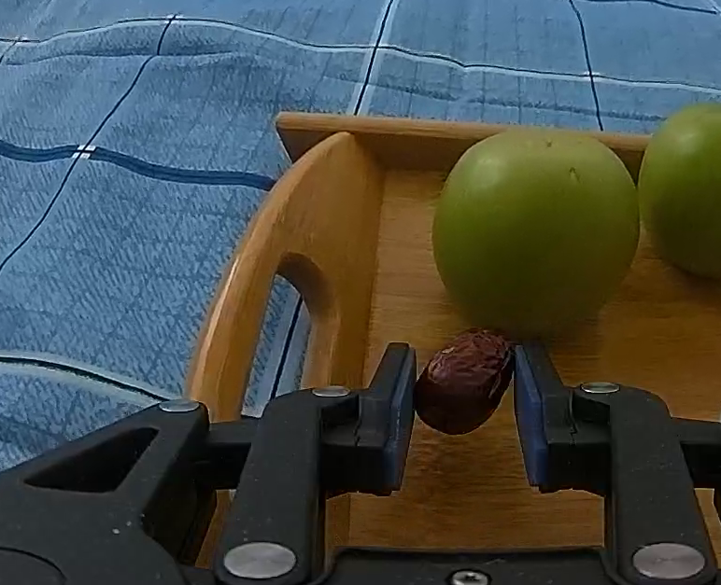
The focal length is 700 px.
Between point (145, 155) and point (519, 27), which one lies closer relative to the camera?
point (145, 155)

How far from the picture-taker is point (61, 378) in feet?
0.63

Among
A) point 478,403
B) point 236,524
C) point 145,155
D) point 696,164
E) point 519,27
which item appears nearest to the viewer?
point 236,524

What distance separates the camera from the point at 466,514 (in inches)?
6.53

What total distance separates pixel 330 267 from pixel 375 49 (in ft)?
0.54

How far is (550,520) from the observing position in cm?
16.3

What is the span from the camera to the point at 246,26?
0.34 meters

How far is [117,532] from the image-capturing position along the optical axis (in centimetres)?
6.9

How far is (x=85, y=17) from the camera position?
0.36m

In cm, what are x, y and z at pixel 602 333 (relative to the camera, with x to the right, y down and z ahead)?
(7.3, 1.4, 20.3)

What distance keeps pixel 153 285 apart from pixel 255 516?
16.4 cm

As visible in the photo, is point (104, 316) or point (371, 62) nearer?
point (104, 316)

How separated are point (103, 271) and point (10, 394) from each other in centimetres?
5.7

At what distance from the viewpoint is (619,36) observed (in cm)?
34.8

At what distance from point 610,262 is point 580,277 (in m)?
0.01

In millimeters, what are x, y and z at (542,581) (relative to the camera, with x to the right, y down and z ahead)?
(16, 28, 61)

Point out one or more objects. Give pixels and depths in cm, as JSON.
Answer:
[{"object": "dark wrinkled date", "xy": [463, 380], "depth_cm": 14.5}]

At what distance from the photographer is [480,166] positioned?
0.600ft
